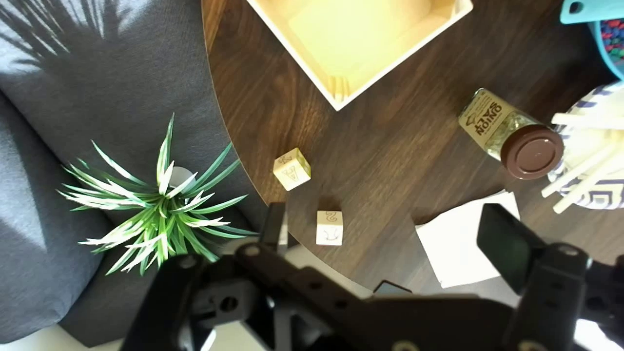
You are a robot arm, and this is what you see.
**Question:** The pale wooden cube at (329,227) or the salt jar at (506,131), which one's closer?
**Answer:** The salt jar, by the look of it.

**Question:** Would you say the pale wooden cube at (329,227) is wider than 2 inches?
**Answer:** No

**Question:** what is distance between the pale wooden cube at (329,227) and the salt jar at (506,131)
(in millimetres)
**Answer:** Around 208 millimetres, point to point.

